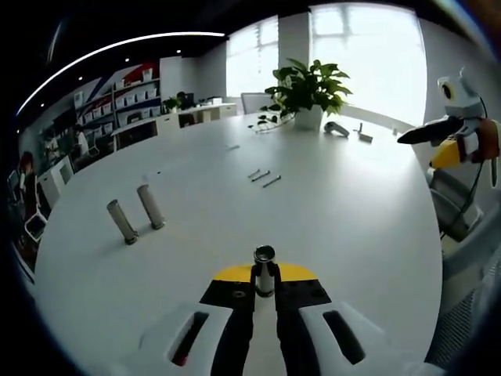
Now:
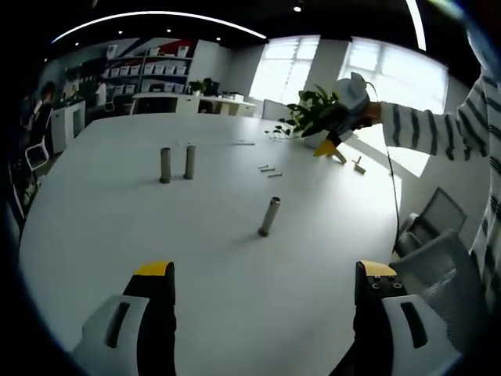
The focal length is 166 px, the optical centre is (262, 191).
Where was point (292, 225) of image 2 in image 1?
[315, 260]
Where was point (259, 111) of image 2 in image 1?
[240, 107]
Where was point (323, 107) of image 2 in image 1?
[305, 81]
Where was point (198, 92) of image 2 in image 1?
[175, 109]
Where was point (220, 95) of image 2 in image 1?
[198, 105]
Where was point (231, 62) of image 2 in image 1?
[198, 69]
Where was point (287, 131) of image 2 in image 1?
[274, 119]
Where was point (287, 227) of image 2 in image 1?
[309, 267]
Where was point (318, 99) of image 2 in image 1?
[296, 74]
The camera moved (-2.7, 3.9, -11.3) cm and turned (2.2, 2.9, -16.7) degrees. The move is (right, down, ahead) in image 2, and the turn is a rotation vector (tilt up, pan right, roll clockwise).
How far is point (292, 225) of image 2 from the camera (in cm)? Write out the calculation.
Same point in image 1: (315, 260)
Lens distortion: too large to triangulate
Estimated depth ~ 28.3 cm
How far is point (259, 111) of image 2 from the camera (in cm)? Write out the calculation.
Same point in image 1: (240, 107)
Lens distortion: too large to triangulate
Estimated depth ~ 361.4 cm
